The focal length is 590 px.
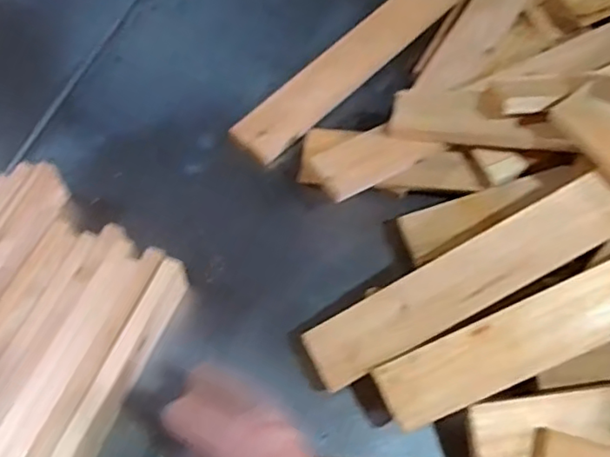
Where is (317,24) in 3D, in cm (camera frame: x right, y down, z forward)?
(2.0, -32.9, 95.6)

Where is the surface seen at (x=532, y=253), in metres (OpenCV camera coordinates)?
(0.237, 0.026, 0.628)

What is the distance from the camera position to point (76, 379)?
0.575 meters

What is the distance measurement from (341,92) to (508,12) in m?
0.292

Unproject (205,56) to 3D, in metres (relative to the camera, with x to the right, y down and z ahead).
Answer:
(-0.150, -0.259, 0.889)

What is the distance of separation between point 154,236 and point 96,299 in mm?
148

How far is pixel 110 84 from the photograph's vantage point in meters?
0.840

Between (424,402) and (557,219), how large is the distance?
0.770 ft

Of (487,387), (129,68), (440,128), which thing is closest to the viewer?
(487,387)

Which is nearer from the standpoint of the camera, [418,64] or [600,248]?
[600,248]

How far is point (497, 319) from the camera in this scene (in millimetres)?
610

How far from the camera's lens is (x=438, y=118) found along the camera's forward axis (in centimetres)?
72.3

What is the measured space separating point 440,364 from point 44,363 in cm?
39.3

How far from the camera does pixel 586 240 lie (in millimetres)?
622

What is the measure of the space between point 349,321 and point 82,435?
287 millimetres

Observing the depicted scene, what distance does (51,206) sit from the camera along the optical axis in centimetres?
66.7

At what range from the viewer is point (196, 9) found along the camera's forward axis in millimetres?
933

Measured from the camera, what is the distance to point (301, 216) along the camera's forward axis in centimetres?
76.9

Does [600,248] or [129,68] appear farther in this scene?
[129,68]

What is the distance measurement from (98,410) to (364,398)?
285 mm

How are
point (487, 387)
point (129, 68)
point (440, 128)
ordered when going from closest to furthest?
point (487, 387), point (440, 128), point (129, 68)

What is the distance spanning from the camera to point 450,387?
1.921 ft

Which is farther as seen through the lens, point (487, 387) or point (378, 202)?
point (378, 202)
